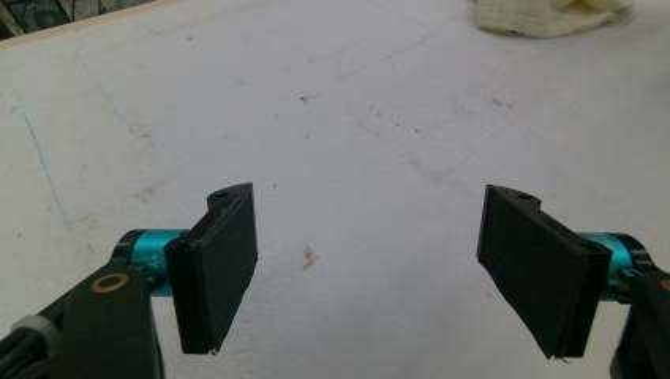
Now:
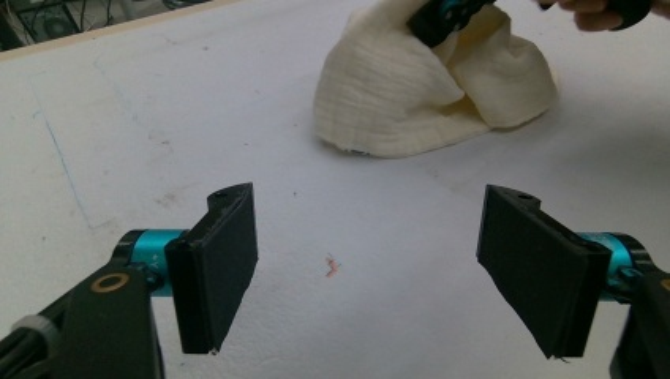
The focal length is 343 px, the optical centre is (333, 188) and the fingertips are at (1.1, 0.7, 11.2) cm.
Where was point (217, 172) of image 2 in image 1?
[197, 166]
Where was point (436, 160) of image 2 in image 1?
[419, 150]
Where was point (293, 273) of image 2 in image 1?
[269, 267]
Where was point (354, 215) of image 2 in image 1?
[334, 207]
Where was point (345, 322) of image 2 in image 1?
[321, 316]
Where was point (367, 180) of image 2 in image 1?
[348, 172]
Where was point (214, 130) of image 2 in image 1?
[195, 122]
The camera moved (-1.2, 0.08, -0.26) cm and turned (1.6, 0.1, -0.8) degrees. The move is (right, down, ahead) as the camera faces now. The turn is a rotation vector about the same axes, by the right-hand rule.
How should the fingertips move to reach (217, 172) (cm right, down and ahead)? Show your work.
Same point in image 1: (197, 166)
Lens distortion: small
Without the rotation = (197, 166) rotated by (-1.6, -0.1, 0.8) degrees = (197, 174)
Shift in x = 197 − 217 = -20 px
Pixels from centre = 197 − 333 = -136 px
Depth = (focal length × move right − pixels from centre × move ahead) ÷ shift = (343 × (-1.2) − (-136) × (-0.26)) ÷ (-20) = (-411.6 − 35.36) ÷ (-20) = -446.96 ÷ (-20) = 22.3 cm
Right of the camera = (x − centre x) × depth ÷ focal length = (217 − 333) × 22.3 ÷ 343 = -7.5 cm
Down from the camera = (y − centre y) × depth ÷ focal length = (172 − 188) × 22.3 ÷ 343 = -1.0 cm
From the fingertips = (right, down, depth) − fingertips = (-7.5, -1.0, 22.3) − (1.1, 0.7, 11.2) = (-8.6, -1.7, 11.1) cm
Is that point where the fingertips would close? no
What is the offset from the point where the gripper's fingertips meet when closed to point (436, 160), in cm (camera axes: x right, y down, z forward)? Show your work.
Same point in image 1: (419, 150)
Lens distortion: small
Without the rotation = (419, 150) rotated by (-1.6, -0.1, 0.8) degrees = (419, 161)
Shift in x = 419 − 436 = -17 px
Pixels from centre = 419 − 333 = 86 px
Depth = (focal length × move right − pixels from centre × move ahead) ÷ shift = (343 × (-1.2) − 86 × (-0.26)) ÷ (-17) = (-411.6 − (-22.36)) ÷ (-17) = -389.24 ÷ (-17) = 22.9 cm
Right of the camera = (x − centre x) × depth ÷ focal length = (436 − 333) × 22.9 ÷ 343 = 6.9 cm
Down from the camera = (y − centre y) × depth ÷ focal length = (160 − 188) × 22.9 ÷ 343 = -1.9 cm
From the fingertips = (right, down, depth) − fingertips = (6.9, -1.9, 22.9) − (1.1, 0.7, 11.2) = (5.8, -2.6, 11.7) cm
Is that point where the fingertips would close? no
